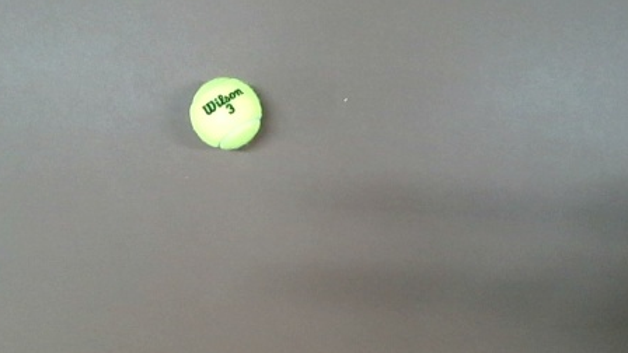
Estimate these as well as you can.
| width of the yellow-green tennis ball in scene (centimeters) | 7 |
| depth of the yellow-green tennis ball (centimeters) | 50 |
